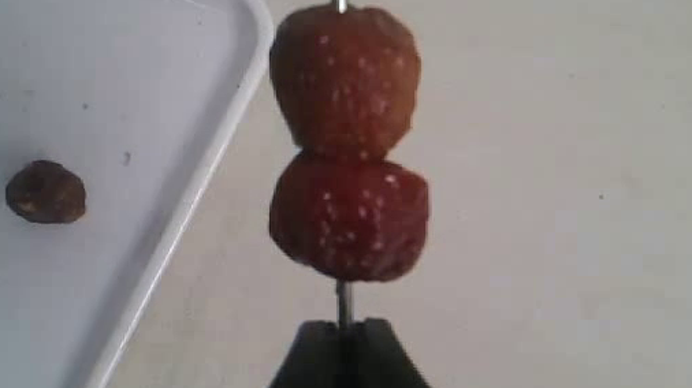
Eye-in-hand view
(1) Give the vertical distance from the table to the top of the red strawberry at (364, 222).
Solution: Approximately 15.2 cm
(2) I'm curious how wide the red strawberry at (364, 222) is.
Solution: Approximately 2.4 cm
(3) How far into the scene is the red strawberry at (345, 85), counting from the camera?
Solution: Approximately 9.7 cm
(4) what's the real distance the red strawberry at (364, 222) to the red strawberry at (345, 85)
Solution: Approximately 2.0 cm
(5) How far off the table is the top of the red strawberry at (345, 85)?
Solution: Approximately 15.7 cm
